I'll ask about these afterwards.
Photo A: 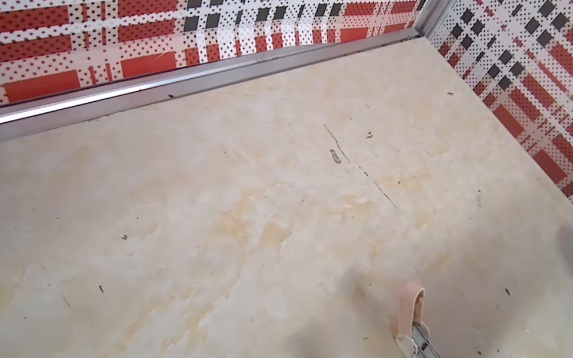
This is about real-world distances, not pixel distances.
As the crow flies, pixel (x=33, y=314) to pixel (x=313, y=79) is 42.5 centimeters.
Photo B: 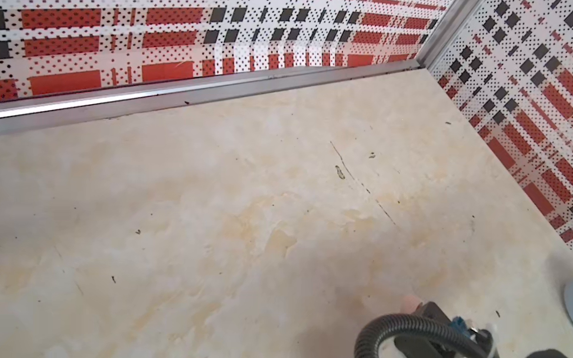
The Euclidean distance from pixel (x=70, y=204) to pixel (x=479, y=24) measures 76.6 centimeters.
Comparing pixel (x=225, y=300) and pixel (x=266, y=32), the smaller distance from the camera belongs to pixel (x=225, y=300).
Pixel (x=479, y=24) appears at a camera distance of 77.1 centimeters.
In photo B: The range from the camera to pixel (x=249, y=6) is 54.1 centimeters.
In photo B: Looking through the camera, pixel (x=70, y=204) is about 39.8 centimeters away.
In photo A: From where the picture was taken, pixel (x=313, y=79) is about 59.9 centimeters away.
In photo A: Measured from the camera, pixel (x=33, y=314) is 34.3 centimeters away.
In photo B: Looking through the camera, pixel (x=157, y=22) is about 49.1 centimeters away.
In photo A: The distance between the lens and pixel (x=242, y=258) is 41.5 centimeters.
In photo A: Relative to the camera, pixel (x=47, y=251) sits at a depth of 37.1 centimeters.
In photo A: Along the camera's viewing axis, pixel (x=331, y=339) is 39.4 centimeters out.
